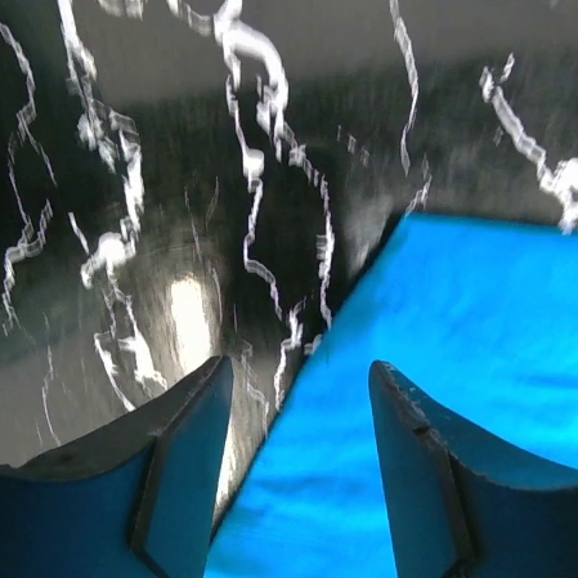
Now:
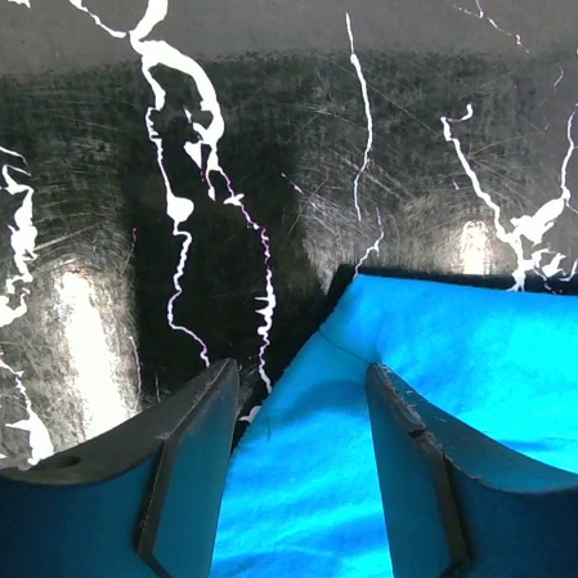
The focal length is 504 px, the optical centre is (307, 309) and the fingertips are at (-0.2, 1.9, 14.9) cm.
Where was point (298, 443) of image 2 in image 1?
[353, 370]
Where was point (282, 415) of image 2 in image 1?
[339, 339]
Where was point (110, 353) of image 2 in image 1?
[198, 285]
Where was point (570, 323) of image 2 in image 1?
out of view
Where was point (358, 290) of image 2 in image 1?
[405, 233]
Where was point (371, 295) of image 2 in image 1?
[418, 238]
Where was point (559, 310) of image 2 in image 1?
out of view
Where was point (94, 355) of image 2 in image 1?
[186, 287]
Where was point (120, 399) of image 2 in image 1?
[205, 325]
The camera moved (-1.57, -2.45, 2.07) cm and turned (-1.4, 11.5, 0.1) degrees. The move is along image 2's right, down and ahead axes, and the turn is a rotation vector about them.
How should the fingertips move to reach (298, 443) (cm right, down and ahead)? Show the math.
In image 1: (353, 370)
Lens distortion: small
Corrected for the turn = (353, 370) rotated by (1.4, -11.5, -0.1) degrees = (252, 358)
Parallax in y = 358 − 443 = -85 px
Pixels from centre = 358 − 309 = 49 px
Depth = (focal length × move down − pixels from centre × move ahead) / parallax = (504 × (-2.45) − 49 × 2.07) / (-85) = (-1234.8 − 101.43) / (-85) = -1336.23 / (-85) = 15.7 cm
Right of the camera = (x − centre x) × depth / focal length = (298 − 307) × 15.7 / 504 = -0.3 cm
Down from the camera = (y − centre y) × depth / focal length = (443 − 309) × 15.7 / 504 = 4.2 cm
Offset = (right, down, depth) − fingertips = (-0.3, 4.2, 15.7) − (-0.2, 1.9, 14.9) = (-0.1, 2.3, 0.8) cm
Between the fingers? no
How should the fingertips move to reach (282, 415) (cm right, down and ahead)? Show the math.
In image 1: (339, 339)
Lens distortion: small
Corrected for the turn = (339, 339) rotated by (1.4, -11.5, -0.1) degrees = (237, 327)
Parallax in y = 327 − 415 = -88 px
Pixels from centre = 327 − 309 = 18 px
Depth = (focal length × move down − pixels from centre × move ahead) / parallax = (504 × (-2.45) − 18 × 2.07) / (-88) = (-1234.8 − 37.26) / (-88) = -1272.06 / (-88) = 14.5 cm
Right of the camera = (x − centre x) × depth / focal length = (282 − 307) × 14.5 / 504 = -0.7 cm
Down from the camera = (y − centre y) × depth / focal length = (415 − 309) × 14.5 / 504 = 3.0 cm
Offset = (right, down, depth) − fingertips = (-0.7, 3.0, 14.5) − (-0.2, 1.9, 14.9) = (-0.5, 1.1, -0.4) cm
Between the fingers? yes
